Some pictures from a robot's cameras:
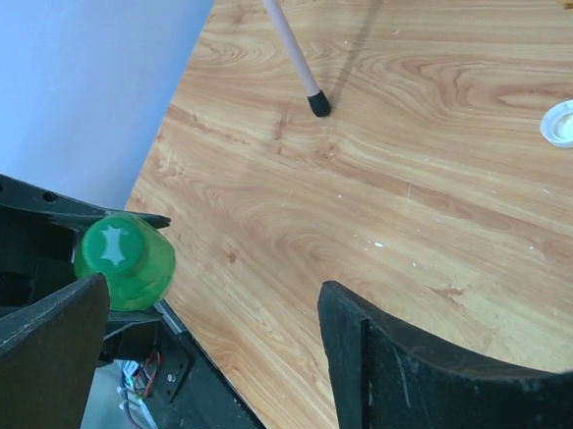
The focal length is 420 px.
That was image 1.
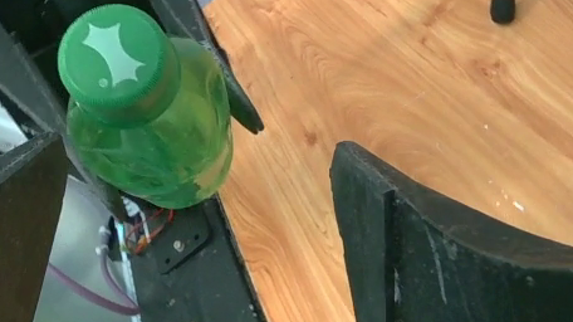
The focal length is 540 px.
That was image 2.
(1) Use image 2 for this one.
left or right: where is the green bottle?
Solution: left
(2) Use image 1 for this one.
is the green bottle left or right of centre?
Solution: left
